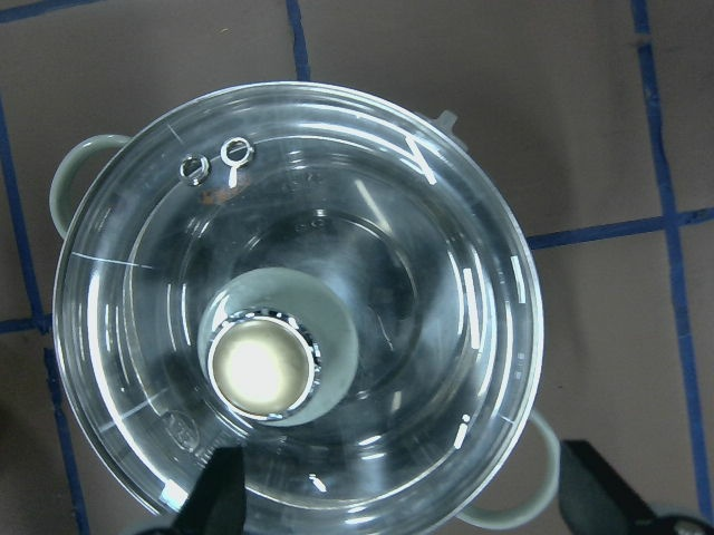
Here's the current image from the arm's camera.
How much higher or lower than the tool line is the lid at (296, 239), as seen by the wrist camera, in cm? Reply in plain English.
Answer:
In the wrist camera image, the vertical offset of the lid from the gripper's pointing line is 6 centimeters up.
The lid: still ahead of the fingertips after they advance 34 centimeters in the direction they face?
Answer:
Nope.
